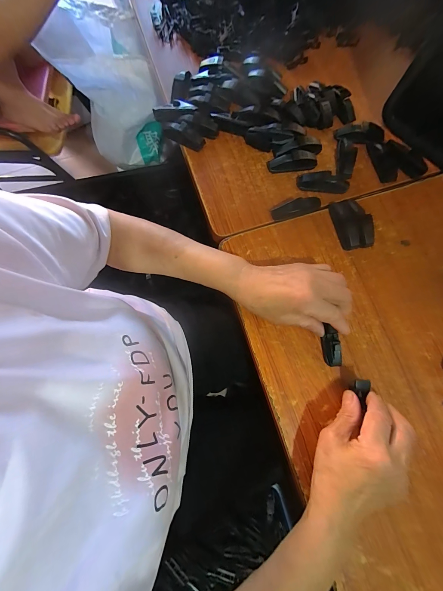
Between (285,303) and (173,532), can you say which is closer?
(285,303)

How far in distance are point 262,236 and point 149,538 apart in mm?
351

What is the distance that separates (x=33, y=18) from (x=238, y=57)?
14.76 inches

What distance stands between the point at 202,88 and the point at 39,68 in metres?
0.602

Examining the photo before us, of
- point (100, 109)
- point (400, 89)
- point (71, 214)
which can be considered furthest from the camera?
point (100, 109)

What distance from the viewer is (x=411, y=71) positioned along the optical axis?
13.63 inches

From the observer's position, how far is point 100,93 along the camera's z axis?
23.58 inches

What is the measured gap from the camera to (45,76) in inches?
27.11

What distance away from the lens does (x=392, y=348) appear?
0.327 m

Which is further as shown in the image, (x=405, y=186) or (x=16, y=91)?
(x=16, y=91)

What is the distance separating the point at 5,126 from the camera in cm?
63.5

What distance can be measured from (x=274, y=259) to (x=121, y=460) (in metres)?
0.290

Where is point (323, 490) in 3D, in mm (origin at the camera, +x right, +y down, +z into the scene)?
(102, 196, 247)

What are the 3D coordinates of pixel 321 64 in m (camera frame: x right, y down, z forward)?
(0.186, -0.429, 0.456)

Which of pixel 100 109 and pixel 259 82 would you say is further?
pixel 100 109

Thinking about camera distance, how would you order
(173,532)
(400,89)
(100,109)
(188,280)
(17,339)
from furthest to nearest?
(100,109), (173,532), (400,89), (188,280), (17,339)

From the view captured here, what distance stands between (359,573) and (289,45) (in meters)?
0.767

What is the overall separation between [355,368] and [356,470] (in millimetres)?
119

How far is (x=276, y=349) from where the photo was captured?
0.324 m

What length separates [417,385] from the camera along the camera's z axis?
31.7 centimetres

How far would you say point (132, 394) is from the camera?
24.0 cm

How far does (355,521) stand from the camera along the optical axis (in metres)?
0.240

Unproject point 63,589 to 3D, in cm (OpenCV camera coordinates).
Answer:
(-9.4, 17.4, 14.6)
